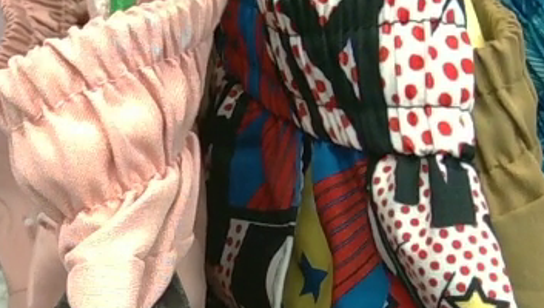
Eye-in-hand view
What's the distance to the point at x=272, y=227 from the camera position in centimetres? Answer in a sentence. The range from the camera to the point at x=272, y=227 is 18.8 cm.
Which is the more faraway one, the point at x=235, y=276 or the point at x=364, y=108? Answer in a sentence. Looking at the point at x=235, y=276 and the point at x=364, y=108, the one further back is the point at x=235, y=276.
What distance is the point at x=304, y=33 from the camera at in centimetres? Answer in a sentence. The range from the camera to the point at x=304, y=33 is 17.3 cm.
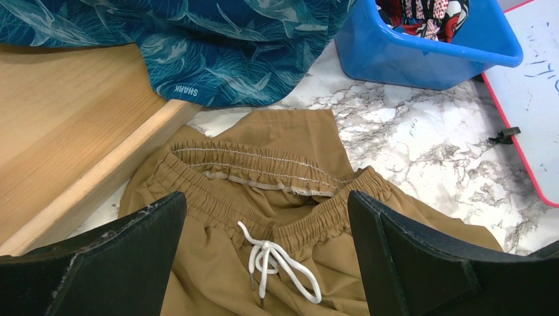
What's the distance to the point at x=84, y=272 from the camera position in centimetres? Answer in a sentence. The range from the camera to the point at x=84, y=272 is 7.0 cm.
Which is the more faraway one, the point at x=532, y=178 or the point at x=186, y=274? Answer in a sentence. Looking at the point at x=532, y=178 and the point at x=186, y=274, the one further back is the point at x=532, y=178.
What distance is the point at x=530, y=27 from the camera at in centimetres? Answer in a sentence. The range from the camera to the point at x=530, y=27 is 57.2 cm.
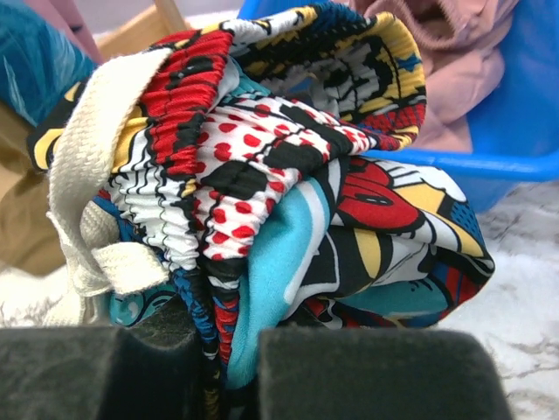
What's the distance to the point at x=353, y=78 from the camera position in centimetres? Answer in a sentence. The range from the camera to the point at x=353, y=78 is 12.1 cm.
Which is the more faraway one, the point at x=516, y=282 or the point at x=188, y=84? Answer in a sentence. Looking at the point at x=516, y=282 and the point at x=188, y=84, the one further back is the point at x=516, y=282.
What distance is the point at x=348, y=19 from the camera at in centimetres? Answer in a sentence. The range from the camera to the point at x=348, y=19 is 10.5 cm.
